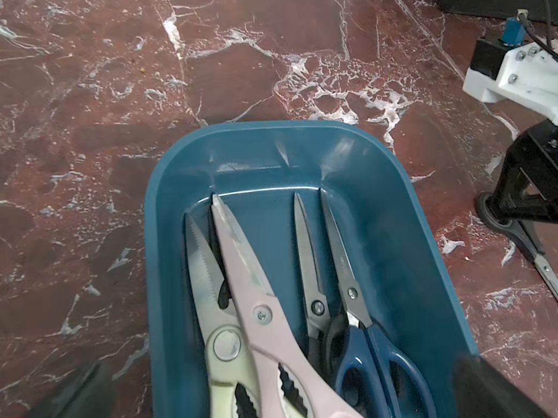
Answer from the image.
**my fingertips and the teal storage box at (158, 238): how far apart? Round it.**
The teal storage box at (158, 238) is 0.11 metres away.

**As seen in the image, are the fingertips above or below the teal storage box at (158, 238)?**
In the image, the fingertips are below the teal storage box at (158, 238).

